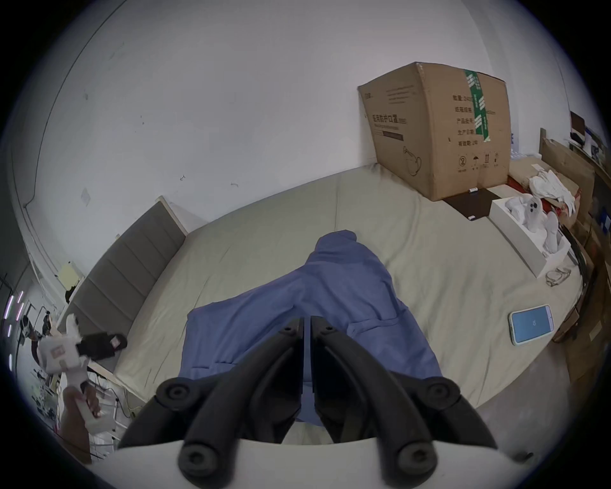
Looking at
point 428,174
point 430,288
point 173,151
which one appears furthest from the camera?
point 173,151

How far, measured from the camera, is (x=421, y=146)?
1.627 feet

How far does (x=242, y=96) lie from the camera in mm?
757

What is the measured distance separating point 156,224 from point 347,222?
48.33 inches

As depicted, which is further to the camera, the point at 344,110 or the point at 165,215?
the point at 165,215

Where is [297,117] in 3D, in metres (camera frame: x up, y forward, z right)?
(0.721, 0.864, -0.047)

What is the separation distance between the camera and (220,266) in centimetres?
69.0

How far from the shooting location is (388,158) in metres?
0.836

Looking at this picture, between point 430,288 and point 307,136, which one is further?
point 307,136

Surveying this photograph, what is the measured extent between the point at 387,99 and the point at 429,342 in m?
0.862

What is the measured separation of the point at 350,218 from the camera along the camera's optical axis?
637 millimetres

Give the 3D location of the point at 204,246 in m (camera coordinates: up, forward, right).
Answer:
(-0.011, 0.915, -0.565)

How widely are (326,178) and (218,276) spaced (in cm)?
80.6

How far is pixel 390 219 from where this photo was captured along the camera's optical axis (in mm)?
559

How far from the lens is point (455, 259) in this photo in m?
0.353

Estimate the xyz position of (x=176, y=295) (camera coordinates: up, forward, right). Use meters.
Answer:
(-0.224, 0.644, -0.565)

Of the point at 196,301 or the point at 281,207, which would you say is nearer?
the point at 196,301

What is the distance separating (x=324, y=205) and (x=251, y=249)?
36.5 centimetres

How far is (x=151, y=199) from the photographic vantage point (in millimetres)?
1069

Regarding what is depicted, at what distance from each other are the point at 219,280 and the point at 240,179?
28.45 inches

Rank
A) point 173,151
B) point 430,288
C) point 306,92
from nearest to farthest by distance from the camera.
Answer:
point 430,288 → point 306,92 → point 173,151

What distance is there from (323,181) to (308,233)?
503 millimetres

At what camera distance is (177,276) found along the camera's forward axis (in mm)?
771
